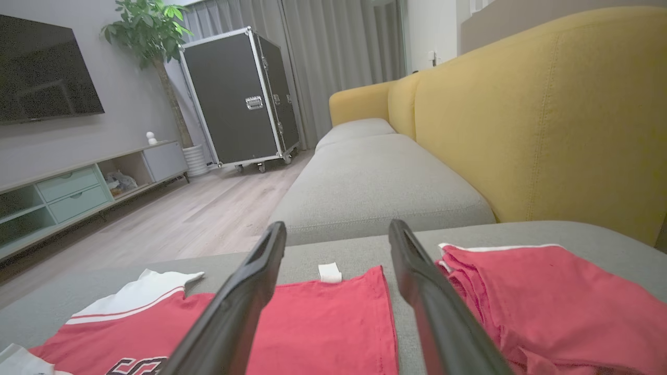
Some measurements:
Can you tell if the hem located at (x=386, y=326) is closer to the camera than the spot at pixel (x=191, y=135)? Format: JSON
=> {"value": true}
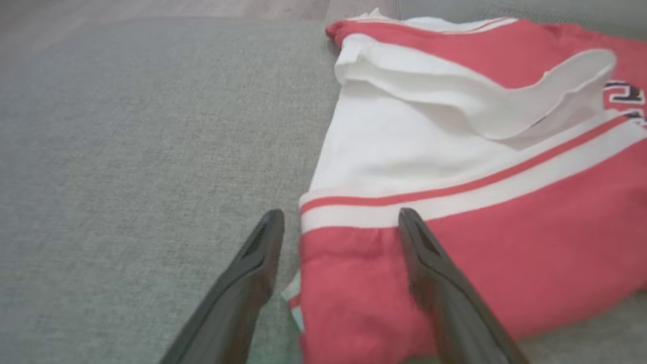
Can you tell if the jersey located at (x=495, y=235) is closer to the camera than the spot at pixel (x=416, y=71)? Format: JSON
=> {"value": true}
